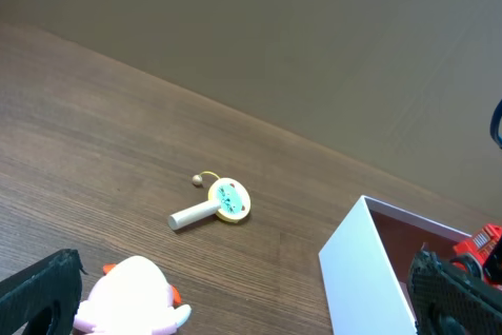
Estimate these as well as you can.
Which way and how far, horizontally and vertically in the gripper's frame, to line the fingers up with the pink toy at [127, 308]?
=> left 7.2 cm, down 10.7 cm
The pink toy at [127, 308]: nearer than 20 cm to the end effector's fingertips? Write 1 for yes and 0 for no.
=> 1
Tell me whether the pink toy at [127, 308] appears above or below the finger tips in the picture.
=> below
